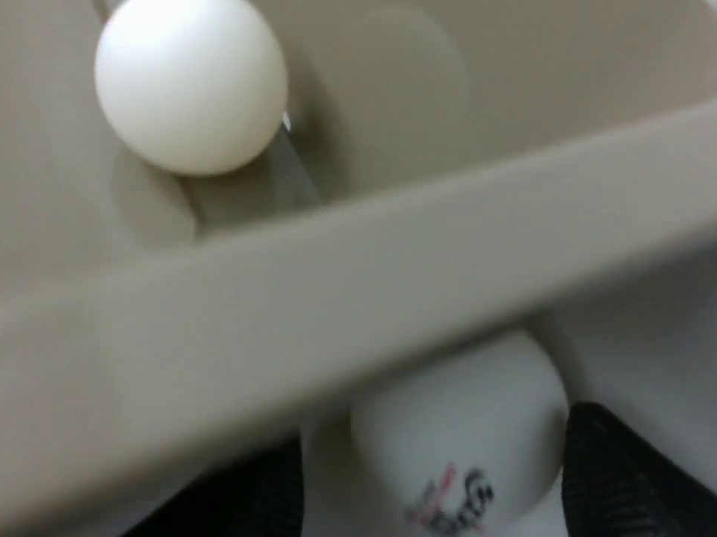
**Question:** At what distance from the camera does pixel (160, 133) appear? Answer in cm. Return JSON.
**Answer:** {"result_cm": 14.2}

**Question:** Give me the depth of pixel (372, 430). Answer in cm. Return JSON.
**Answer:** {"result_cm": 10.8}

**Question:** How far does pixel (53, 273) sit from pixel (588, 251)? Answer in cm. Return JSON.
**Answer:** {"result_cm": 11.2}

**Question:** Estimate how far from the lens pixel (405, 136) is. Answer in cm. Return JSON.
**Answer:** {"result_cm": 16.5}

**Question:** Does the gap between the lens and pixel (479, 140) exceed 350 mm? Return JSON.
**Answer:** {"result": false}

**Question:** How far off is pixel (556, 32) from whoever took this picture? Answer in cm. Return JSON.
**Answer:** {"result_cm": 12.3}

